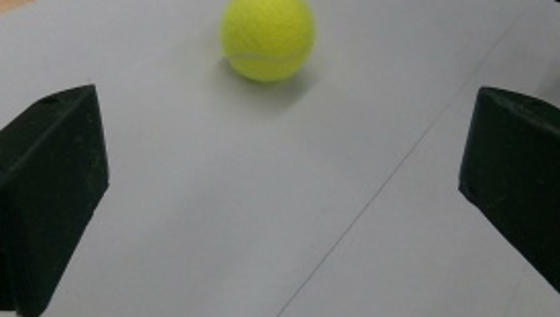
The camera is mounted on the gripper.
Q: In this picture, how far from the camera is the point at [58, 135]?
A: 7.8 cm
Q: Which is further into the scene, the point at [367, 31] or the point at [275, 13]?
A: the point at [367, 31]
Q: How much distance separates the camera from the point at [145, 31]?
A: 33.6 cm
Q: Is the point at [426, 23] at a shallower depth than the point at [479, 267]? Write 1 for yes and 0 for no.
A: 0
Q: From the camera, how far is the point at [367, 88]?
A: 34.0 cm
Q: Please determine how far apart the point at [479, 267] and the point at [145, 31] are.
A: 28.2 cm
